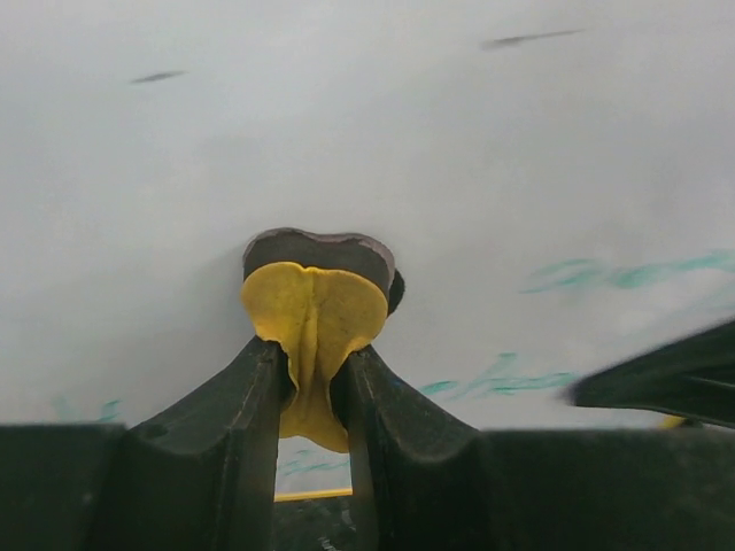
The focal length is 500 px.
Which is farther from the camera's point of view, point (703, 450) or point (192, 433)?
point (192, 433)

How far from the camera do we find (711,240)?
144 mm

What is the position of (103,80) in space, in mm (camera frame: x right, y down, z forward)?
(-52, -39, 93)

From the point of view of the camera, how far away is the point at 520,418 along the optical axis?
0.21 meters

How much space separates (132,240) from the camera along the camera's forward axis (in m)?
0.12

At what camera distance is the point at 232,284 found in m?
0.13

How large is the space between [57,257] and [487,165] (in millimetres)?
108

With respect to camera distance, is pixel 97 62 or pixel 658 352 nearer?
pixel 97 62

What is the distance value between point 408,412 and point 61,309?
10.6cm

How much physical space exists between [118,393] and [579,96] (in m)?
0.16

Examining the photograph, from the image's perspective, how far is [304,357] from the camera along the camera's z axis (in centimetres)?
12.1

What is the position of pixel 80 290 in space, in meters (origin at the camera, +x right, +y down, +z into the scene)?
(-0.079, 0.004, 0.129)

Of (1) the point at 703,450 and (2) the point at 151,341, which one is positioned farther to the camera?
(2) the point at 151,341

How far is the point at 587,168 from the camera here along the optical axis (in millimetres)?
119

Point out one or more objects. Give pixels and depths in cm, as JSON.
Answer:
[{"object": "yellow eraser", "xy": [316, 308], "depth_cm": 11.6}, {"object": "whiteboard", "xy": [186, 173], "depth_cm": 10.7}]

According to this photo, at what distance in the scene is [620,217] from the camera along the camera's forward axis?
0.13 m

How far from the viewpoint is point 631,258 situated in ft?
0.47

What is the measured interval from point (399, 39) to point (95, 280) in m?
0.10
